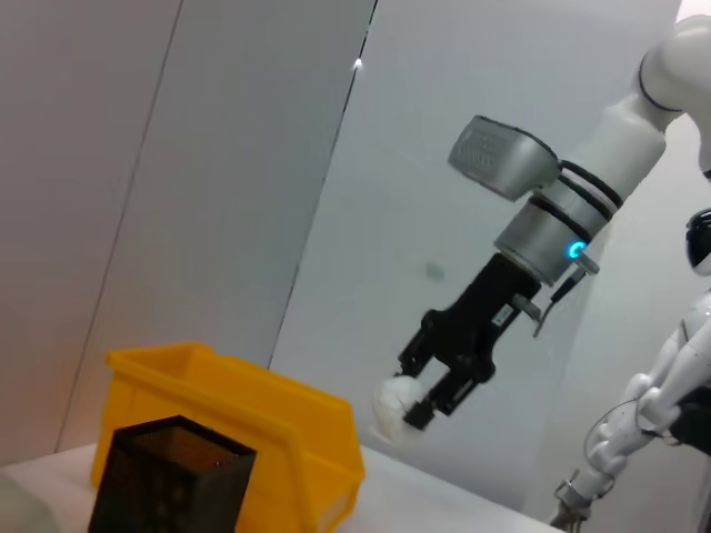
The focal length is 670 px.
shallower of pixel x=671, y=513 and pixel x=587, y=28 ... pixel x=587, y=28
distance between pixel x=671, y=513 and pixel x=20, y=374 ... 2377 millimetres
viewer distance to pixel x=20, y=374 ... 566 millimetres
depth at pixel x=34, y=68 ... 492 millimetres
